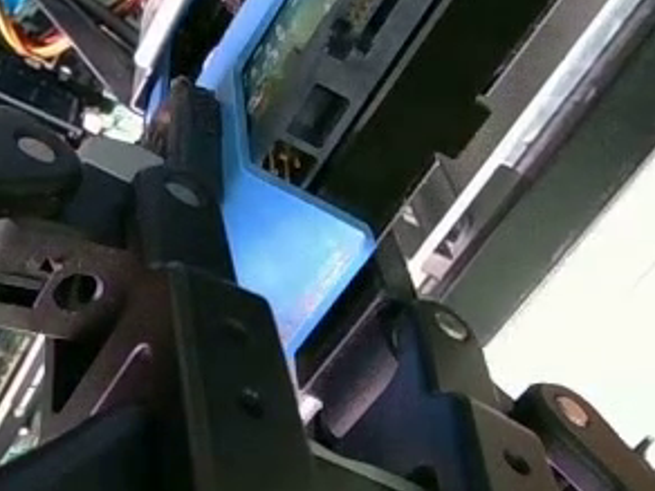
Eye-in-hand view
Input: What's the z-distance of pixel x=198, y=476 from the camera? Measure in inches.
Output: About 3 inches
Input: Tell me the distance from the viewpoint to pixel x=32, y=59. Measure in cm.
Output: About 30 centimetres
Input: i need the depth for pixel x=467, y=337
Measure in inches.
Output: About 5 inches
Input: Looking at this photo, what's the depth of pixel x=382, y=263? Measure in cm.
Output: About 14 centimetres
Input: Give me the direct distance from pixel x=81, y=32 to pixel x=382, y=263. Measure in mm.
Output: About 162 millimetres
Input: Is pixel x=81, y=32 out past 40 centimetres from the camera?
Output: No
